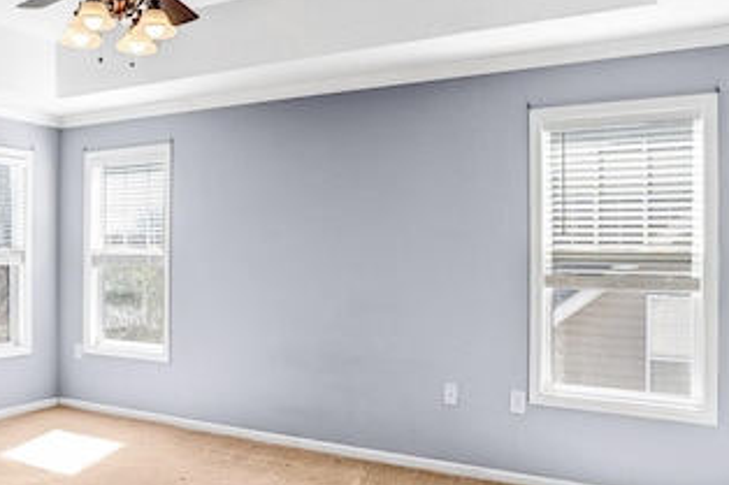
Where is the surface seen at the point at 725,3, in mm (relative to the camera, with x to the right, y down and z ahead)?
(1563, -1060, 3737)

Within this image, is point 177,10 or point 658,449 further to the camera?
point 658,449

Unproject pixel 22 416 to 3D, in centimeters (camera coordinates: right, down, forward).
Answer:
(-261, 134, 542)

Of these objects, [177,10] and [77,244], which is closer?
[177,10]

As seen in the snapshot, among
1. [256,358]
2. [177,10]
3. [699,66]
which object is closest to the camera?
[177,10]

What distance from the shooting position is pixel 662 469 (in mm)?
4171

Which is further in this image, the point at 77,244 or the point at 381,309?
the point at 77,244

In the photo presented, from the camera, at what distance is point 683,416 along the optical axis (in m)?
4.12

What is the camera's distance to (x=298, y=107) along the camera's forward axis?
501cm

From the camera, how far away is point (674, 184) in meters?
4.19

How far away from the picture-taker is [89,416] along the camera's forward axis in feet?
18.2

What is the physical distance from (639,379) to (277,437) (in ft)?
7.30

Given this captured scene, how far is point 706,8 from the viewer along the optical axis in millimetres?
3786

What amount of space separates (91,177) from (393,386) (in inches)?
115

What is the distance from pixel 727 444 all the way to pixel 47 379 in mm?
4635

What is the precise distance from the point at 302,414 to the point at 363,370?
1.80 feet

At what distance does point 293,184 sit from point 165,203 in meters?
1.09

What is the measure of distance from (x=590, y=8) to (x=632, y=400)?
6.55 feet

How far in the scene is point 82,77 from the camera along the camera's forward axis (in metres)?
5.03

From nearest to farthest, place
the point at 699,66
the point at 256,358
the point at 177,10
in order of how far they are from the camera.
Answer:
the point at 177,10 < the point at 699,66 < the point at 256,358

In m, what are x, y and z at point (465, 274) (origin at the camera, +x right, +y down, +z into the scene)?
(0.55, 0.19, 4.55)

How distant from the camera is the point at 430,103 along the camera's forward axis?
4.64m

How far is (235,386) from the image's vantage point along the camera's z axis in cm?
522
